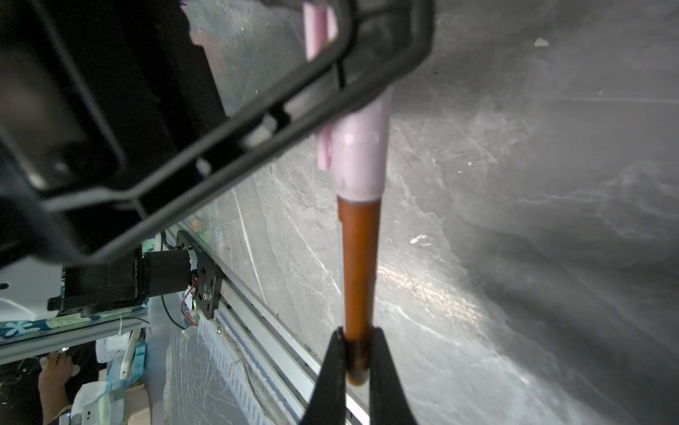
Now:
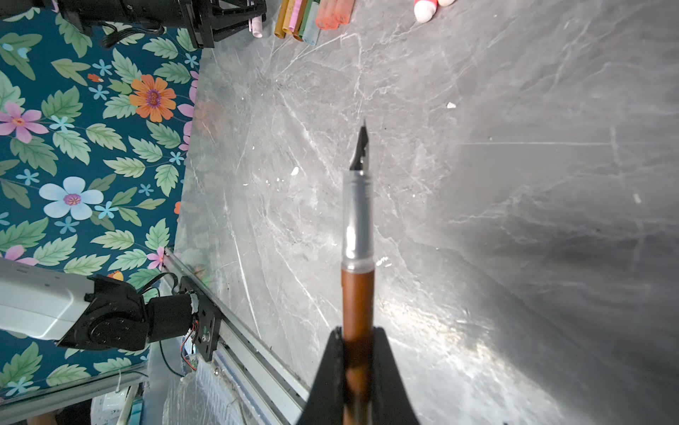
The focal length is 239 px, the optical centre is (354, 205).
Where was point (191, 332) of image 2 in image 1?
[191, 288]
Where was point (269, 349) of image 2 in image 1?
[275, 315]
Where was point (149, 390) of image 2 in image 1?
[151, 335]
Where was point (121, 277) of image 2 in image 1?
hidden
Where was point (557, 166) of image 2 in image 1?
out of view
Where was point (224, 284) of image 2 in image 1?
[224, 243]
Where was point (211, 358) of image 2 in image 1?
[212, 316]
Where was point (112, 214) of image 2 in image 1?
hidden
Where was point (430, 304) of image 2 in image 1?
[480, 296]
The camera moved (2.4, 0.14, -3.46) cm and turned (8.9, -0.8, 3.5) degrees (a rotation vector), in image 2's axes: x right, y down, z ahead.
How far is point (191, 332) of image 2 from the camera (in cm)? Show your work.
Match in image 1: (191, 288)
Lens distortion: small, but non-square pixels can throw off triangulation
Depth by eye ≈ 39.4 cm
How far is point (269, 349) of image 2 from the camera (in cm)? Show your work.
Match in image 1: (275, 315)
Lens distortion: small, but non-square pixels can throw off triangulation
Depth by eye ≈ 27.1 cm
